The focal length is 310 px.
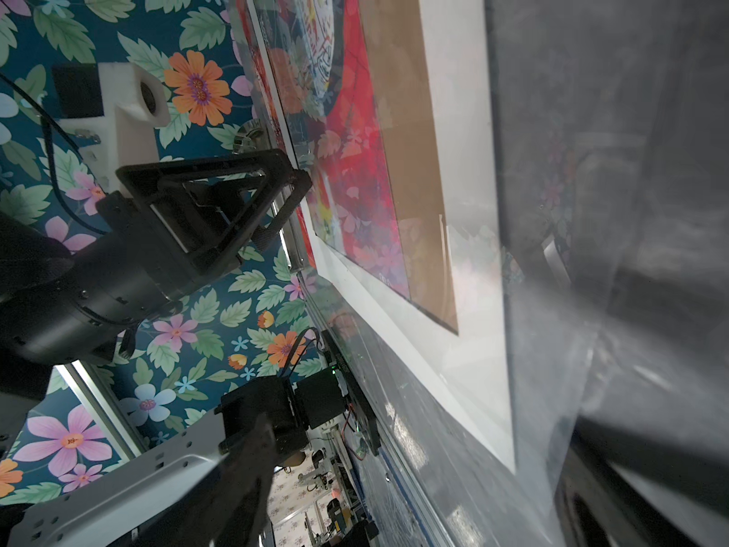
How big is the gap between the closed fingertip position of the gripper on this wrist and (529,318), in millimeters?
51

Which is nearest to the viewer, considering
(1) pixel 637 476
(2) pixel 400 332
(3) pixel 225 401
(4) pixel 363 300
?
(1) pixel 637 476

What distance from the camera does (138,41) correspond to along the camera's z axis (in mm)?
520

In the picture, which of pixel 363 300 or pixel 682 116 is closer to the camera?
pixel 682 116

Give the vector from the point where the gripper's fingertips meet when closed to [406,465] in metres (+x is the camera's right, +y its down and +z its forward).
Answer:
(0.028, 0.119, 0.193)

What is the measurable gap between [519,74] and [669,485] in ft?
0.304

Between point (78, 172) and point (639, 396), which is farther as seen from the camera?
point (78, 172)

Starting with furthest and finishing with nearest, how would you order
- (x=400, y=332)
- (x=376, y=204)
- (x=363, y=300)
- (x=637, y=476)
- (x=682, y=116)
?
(x=363, y=300)
(x=400, y=332)
(x=376, y=204)
(x=637, y=476)
(x=682, y=116)

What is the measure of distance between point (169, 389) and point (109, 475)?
35.4cm

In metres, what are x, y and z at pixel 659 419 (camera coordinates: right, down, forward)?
(0.063, 0.029, 0.057)

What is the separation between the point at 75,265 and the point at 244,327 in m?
0.521

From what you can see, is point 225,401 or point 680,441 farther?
point 225,401

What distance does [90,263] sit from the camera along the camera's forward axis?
0.704 ft

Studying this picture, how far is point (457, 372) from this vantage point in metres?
0.133

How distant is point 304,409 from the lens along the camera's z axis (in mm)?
412

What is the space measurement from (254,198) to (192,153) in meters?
0.485

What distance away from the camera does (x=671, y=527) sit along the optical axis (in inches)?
2.08

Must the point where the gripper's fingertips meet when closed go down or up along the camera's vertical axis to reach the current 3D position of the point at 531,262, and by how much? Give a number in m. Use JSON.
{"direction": "up", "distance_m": 0.051}

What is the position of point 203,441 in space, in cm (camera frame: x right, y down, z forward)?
(-17.2, 17.3, 37.3)

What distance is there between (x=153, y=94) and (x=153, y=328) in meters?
0.537

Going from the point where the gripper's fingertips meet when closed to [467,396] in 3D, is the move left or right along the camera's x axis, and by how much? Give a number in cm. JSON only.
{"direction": "right", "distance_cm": 3.3}

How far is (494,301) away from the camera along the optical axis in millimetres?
95

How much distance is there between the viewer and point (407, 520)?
1.108ft

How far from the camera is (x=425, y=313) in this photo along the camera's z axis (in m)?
0.146

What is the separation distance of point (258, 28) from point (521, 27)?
315mm

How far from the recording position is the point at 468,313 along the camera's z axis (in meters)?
0.111

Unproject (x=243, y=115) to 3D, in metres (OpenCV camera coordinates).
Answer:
(-0.215, -0.271, 0.592)
